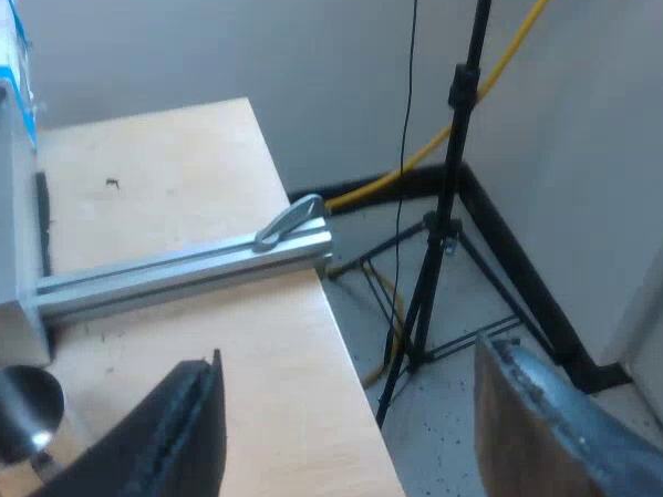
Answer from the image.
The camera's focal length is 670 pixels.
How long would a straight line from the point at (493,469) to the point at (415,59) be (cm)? 138.4
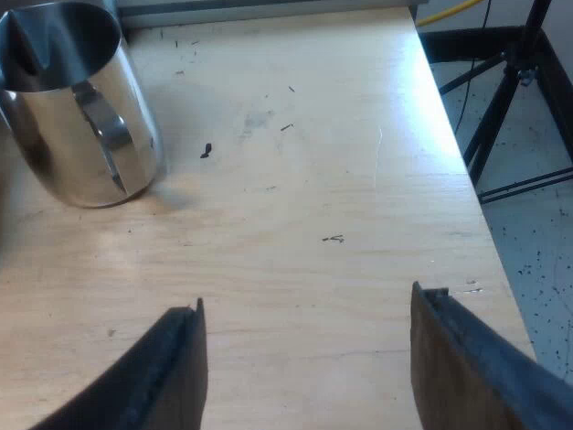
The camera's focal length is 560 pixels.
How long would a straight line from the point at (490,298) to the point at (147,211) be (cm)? 20.1
